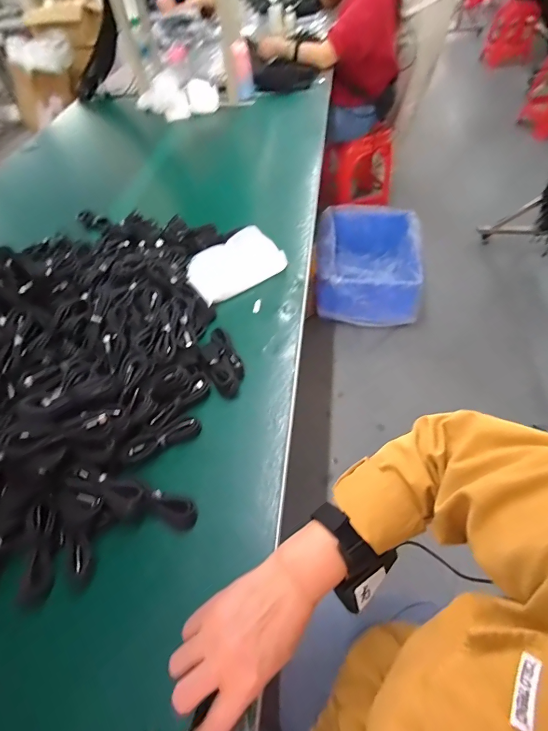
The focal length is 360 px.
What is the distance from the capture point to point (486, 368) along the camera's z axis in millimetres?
1507

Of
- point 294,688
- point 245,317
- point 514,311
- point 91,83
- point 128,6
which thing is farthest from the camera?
point 514,311

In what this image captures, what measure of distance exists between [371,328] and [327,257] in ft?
1.175

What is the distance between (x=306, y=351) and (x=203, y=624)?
3.715 ft

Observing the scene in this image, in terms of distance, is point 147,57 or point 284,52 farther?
point 284,52

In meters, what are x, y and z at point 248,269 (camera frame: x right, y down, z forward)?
(-0.050, -0.185, 0.703)

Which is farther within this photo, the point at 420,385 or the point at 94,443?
the point at 420,385

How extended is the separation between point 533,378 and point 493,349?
0.182m

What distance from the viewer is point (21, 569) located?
0.428 metres

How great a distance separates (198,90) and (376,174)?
1.281m

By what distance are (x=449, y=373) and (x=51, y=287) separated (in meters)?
1.426

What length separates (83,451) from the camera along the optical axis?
44.7 cm

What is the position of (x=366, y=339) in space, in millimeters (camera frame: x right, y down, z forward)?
(394, -110, 1550)

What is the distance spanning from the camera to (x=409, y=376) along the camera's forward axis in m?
1.476

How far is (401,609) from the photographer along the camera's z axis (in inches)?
17.64

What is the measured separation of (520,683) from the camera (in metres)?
0.178

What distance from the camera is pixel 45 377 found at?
19.15 inches

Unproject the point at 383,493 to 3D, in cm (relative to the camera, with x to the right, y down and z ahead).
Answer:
(10.2, 11.9, 33.7)

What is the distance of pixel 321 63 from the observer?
4.730 ft

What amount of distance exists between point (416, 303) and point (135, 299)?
1.228 meters

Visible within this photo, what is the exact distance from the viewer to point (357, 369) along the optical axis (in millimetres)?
1451

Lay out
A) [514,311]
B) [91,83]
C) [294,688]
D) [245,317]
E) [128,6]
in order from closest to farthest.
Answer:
[294,688], [245,317], [128,6], [91,83], [514,311]

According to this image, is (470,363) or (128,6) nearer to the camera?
(128,6)
